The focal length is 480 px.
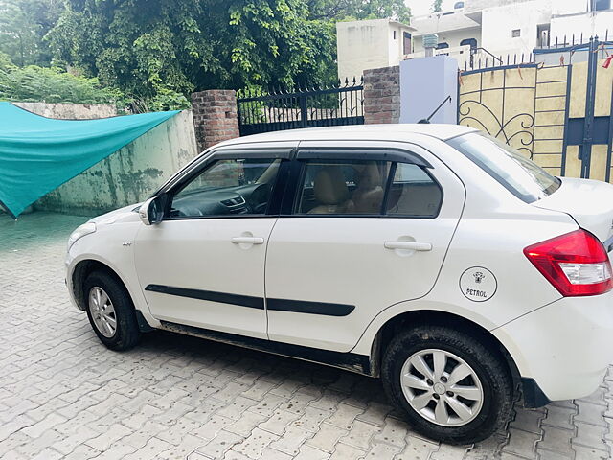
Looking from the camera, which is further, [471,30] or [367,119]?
[471,30]

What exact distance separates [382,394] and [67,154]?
245 inches

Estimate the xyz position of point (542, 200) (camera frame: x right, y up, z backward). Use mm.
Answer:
(1214, 150, -2445)

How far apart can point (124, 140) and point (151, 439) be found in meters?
5.92

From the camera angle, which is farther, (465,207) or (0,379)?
(0,379)

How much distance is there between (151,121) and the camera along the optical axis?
793cm

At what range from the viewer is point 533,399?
2.29m

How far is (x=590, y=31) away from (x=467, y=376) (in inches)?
1226

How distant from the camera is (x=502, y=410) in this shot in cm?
238

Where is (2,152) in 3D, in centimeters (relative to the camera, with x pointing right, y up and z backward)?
(-426, 108, -666)

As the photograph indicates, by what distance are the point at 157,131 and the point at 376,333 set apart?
7462mm

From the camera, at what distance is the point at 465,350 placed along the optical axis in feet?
7.86

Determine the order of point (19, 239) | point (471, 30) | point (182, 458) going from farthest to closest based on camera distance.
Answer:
point (471, 30)
point (19, 239)
point (182, 458)

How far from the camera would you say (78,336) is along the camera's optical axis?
429 cm

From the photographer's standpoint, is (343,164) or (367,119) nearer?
(343,164)

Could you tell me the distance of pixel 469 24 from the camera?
35344 mm

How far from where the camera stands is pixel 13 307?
5.18 metres

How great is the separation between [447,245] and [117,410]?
2.34 m

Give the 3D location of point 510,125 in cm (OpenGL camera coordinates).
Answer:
(290, 149, -675)

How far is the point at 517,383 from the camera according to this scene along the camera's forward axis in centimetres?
235

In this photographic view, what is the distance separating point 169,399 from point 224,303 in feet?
2.47

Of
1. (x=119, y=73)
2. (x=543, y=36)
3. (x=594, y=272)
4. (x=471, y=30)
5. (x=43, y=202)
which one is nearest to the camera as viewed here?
(x=594, y=272)

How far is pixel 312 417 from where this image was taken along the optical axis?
9.53ft
